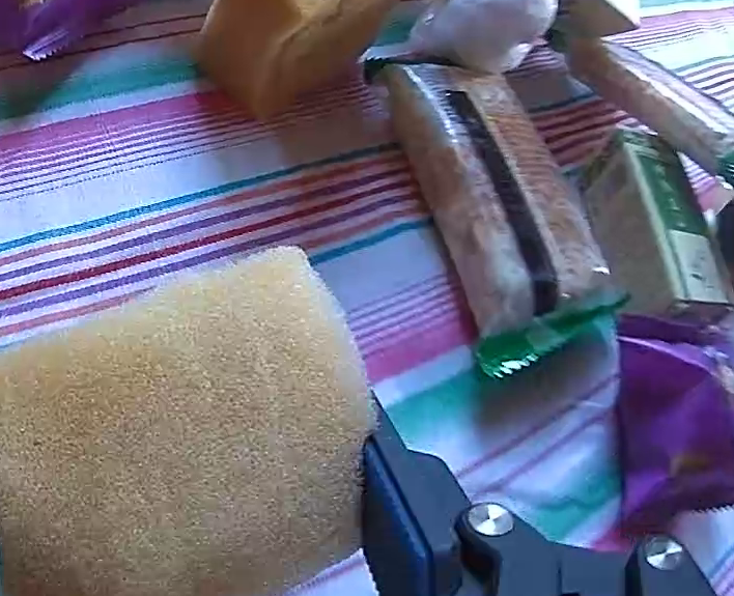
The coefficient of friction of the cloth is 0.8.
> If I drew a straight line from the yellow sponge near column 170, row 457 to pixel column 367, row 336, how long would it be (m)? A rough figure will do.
About 0.09 metres apart.
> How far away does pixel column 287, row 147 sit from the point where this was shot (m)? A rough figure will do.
0.19 metres.
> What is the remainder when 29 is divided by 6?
Five
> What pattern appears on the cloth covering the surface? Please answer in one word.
Striped
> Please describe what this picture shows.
A dark gripper is beside a yellow sponge above a multicoloured cloth on which several packaged items are lying.
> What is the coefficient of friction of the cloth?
0.8
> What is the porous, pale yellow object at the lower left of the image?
A sponge
